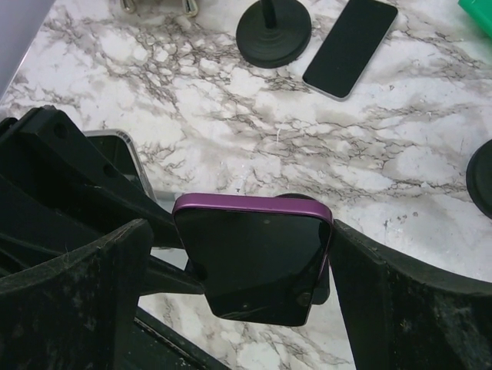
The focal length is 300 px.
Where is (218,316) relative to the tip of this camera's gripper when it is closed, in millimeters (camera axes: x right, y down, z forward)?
(-15, 72, 63)

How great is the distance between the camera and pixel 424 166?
1.196 feet

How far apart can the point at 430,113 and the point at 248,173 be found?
24.3 centimetres

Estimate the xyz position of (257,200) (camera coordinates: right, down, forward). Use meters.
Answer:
(0.004, 0.006, 0.129)

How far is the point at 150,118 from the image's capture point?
478 millimetres

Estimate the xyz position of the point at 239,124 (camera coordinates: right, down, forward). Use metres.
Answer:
(-0.013, -0.092, 0.437)

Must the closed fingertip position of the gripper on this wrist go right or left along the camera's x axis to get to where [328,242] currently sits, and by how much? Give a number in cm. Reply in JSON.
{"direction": "right", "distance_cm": 4.3}

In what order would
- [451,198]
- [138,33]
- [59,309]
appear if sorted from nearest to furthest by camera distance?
[59,309]
[451,198]
[138,33]

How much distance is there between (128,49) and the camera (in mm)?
515

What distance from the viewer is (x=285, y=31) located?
42.4cm

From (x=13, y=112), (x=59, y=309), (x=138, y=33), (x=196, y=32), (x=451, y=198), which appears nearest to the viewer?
(x=59, y=309)

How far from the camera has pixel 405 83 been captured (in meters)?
0.389

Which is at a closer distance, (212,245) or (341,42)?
(212,245)

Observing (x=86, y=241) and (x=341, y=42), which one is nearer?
(x=86, y=241)

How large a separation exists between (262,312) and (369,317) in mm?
117

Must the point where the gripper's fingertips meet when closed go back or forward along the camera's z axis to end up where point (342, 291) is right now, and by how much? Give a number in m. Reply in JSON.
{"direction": "back", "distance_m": 0.027}

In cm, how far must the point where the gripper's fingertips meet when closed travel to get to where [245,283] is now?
4.9

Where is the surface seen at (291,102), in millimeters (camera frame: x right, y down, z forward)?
(61, -119, 423)

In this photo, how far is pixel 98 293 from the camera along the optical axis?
0.097m

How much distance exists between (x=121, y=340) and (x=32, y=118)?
0.385 ft

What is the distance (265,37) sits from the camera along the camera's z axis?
43.0cm

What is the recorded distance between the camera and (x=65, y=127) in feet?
0.510

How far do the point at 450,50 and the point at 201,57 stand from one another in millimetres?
346

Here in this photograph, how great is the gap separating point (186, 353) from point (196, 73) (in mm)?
405

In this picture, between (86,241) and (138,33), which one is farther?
(138,33)

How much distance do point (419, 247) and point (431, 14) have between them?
30.6 centimetres

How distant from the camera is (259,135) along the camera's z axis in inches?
16.76
